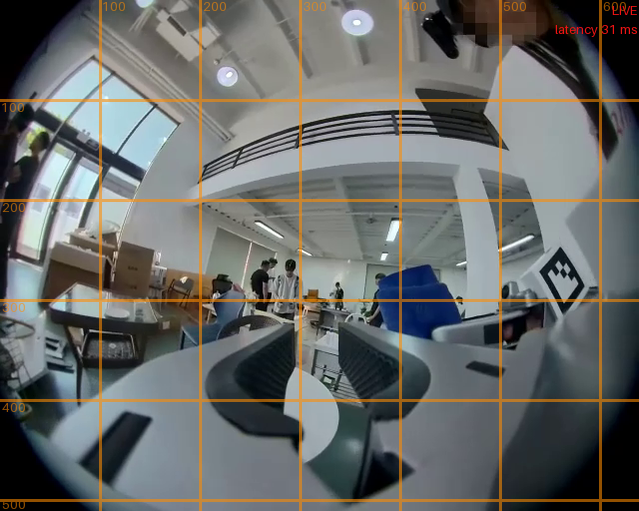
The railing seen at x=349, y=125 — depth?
The railing seen at x=349, y=125 sits 1.89 m from the camera.
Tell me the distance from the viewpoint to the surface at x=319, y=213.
Judging by eye, the surface at x=319, y=213 is 3.08 m from the camera.
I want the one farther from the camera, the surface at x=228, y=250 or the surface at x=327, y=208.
Between the surface at x=228, y=250 and the surface at x=327, y=208, the more distant from the lens is the surface at x=228, y=250.
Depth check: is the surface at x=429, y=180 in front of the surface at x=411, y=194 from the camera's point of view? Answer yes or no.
Yes.
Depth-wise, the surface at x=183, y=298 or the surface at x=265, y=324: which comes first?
In the depth comparison of the surface at x=183, y=298 and the surface at x=265, y=324, the closer one is the surface at x=265, y=324.
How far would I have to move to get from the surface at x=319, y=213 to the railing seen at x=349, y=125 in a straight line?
Measured point to point, the surface at x=319, y=213 and the railing seen at x=349, y=125 are 1.71 m apart.
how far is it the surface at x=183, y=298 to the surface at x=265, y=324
The 3D distance between the surface at x=183, y=298 and the surface at x=265, y=324 comes to 3.47 m.
